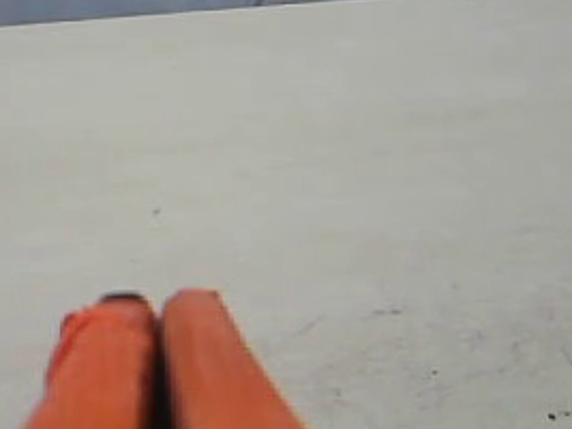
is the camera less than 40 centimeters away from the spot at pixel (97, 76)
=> No
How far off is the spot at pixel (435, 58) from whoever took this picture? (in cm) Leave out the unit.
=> 64
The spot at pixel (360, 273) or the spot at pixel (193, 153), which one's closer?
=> spot at pixel (360, 273)
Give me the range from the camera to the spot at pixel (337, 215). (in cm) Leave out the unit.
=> 50
